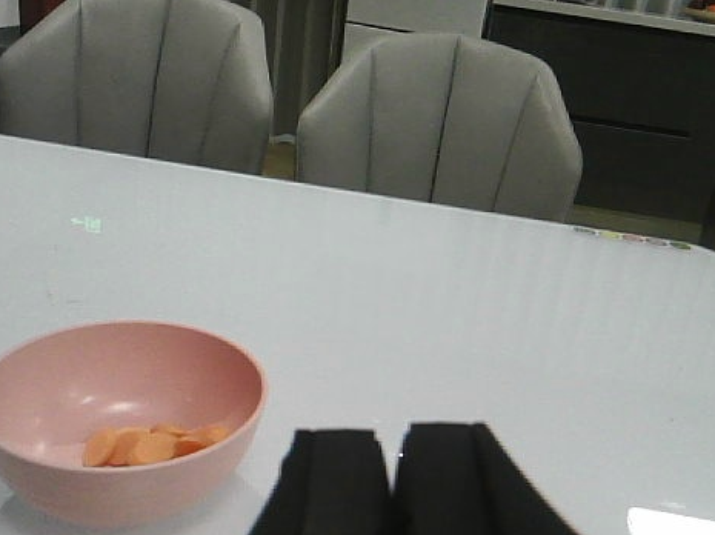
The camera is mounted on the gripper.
Is it the case that pixel (x=371, y=191) lies farther from the camera than pixel (x=517, y=460)?
=> yes
Now determine: pixel (x=560, y=177) or pixel (x=708, y=425), which is farther from the camera?
=> pixel (x=560, y=177)
Pixel (x=119, y=343) — depth (millimetres)?
=> 420
